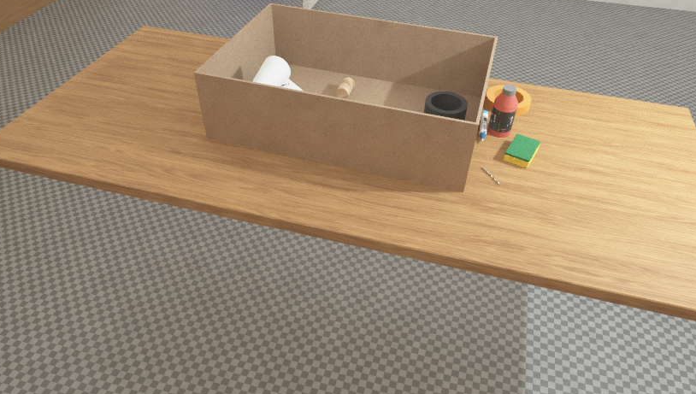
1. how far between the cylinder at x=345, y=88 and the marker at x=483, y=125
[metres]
0.36m
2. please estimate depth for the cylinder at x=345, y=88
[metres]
1.32m
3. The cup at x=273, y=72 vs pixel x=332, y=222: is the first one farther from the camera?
Yes
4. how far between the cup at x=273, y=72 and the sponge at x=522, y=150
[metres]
0.60m
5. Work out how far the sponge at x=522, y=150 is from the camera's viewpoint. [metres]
1.15m
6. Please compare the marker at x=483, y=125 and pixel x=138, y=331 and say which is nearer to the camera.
The marker at x=483, y=125
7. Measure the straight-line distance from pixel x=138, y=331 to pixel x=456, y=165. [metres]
1.30m
